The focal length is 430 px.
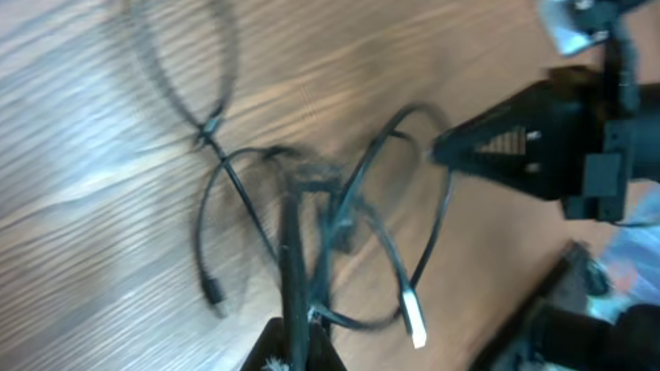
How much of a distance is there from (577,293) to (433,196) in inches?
10.73

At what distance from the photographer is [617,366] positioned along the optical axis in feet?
1.345

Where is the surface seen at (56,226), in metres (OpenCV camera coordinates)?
(-0.175, 0.026, 0.262)

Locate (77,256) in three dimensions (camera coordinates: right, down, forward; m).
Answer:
(-0.165, 0.047, 0.268)

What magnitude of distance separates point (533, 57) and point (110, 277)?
1.791 feet

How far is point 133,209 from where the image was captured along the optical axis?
0.288 meters

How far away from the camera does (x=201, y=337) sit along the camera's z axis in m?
0.314

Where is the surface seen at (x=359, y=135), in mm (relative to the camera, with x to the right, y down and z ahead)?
(27, -46, 402)

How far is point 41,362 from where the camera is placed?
10.05 inches

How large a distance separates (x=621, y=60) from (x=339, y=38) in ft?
0.725

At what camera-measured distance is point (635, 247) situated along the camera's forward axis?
101.5cm

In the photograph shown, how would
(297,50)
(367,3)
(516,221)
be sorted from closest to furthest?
(297,50) < (367,3) < (516,221)

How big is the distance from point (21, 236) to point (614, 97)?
35.6cm

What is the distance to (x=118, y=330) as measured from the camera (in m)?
0.282

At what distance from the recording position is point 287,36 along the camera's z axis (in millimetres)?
359

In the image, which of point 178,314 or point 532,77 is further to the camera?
point 532,77

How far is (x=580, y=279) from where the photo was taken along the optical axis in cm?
57.4

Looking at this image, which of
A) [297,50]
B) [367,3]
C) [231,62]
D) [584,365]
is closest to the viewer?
[231,62]

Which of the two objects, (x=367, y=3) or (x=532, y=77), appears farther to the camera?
(x=532, y=77)

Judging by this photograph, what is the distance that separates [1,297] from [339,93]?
0.295 meters

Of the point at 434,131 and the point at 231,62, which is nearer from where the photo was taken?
the point at 231,62

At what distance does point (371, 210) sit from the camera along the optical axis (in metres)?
0.409

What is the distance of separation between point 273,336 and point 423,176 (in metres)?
0.383
